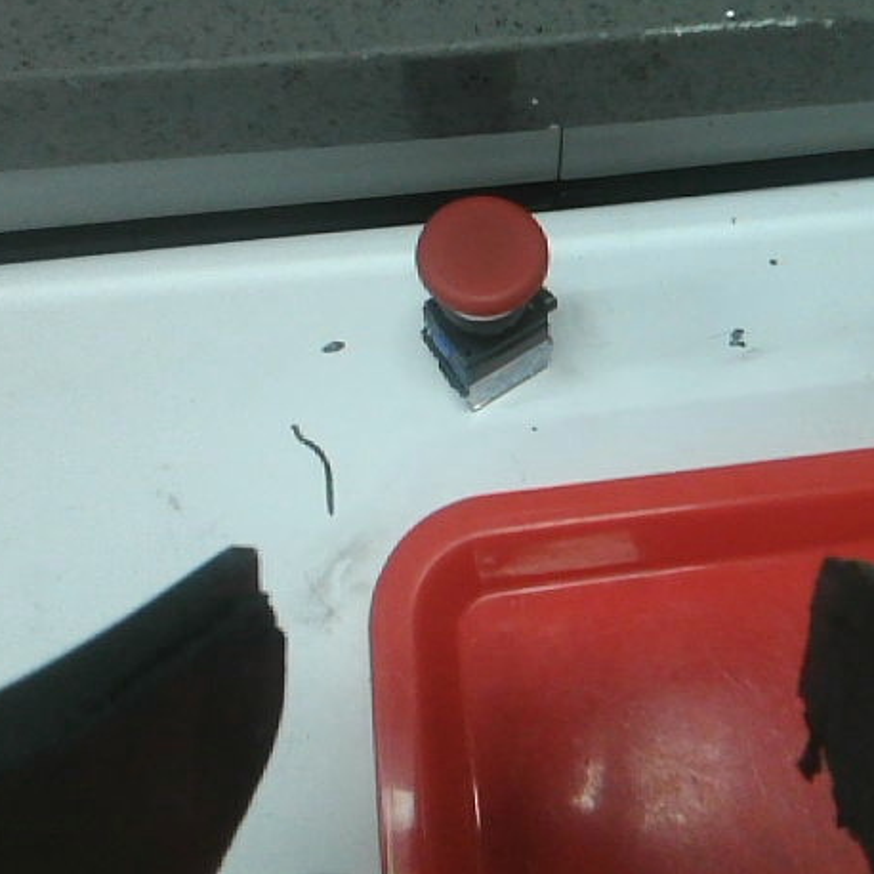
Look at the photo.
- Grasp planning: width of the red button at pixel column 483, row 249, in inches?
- 1.5 in
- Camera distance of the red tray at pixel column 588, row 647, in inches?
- 11.6 in
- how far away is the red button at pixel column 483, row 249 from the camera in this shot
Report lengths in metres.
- 0.266 m
